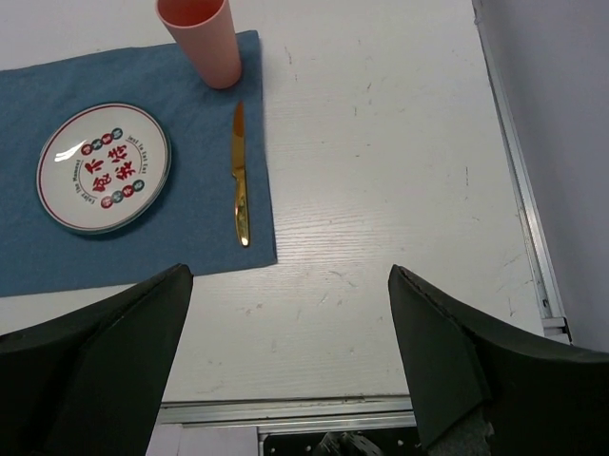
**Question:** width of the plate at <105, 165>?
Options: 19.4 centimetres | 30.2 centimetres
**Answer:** 19.4 centimetres

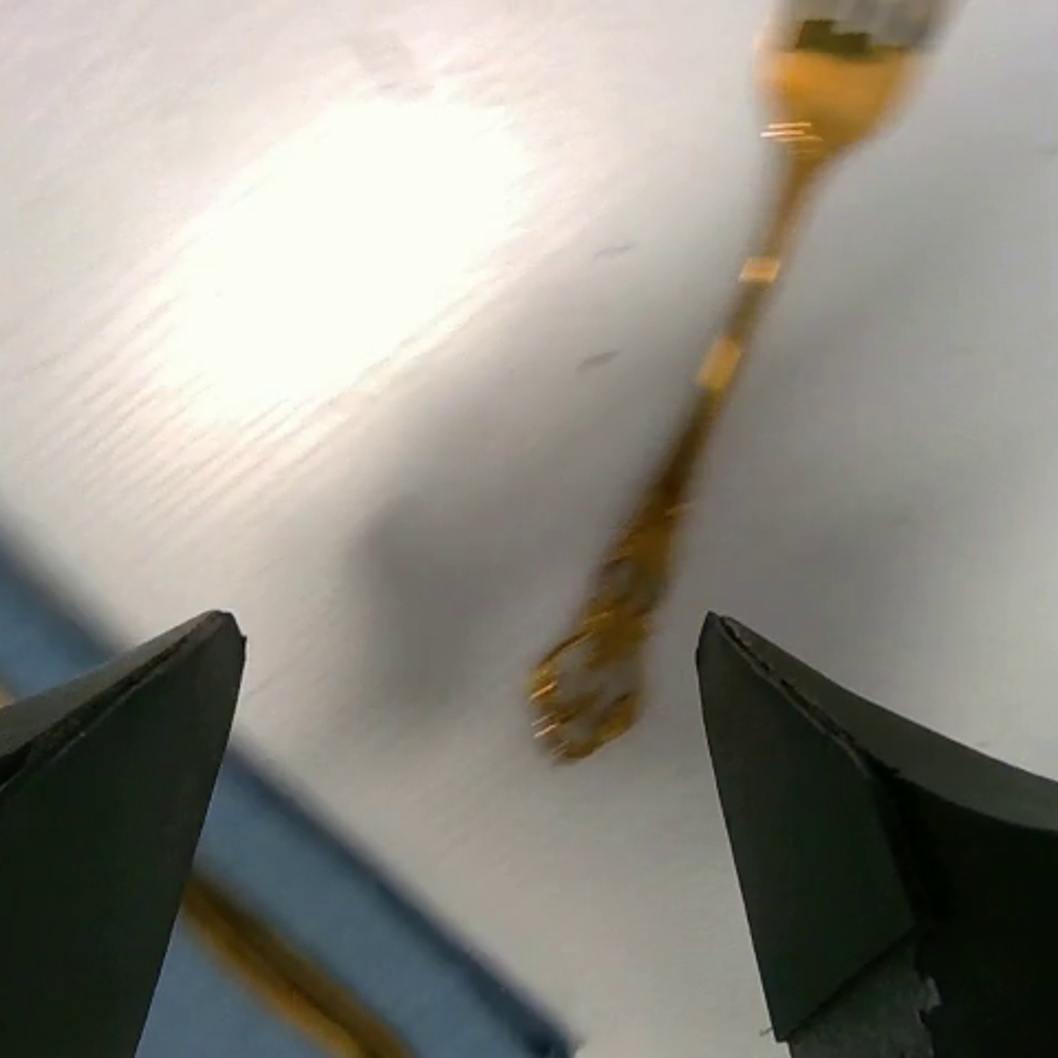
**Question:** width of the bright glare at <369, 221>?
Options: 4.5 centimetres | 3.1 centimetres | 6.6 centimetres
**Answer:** 4.5 centimetres

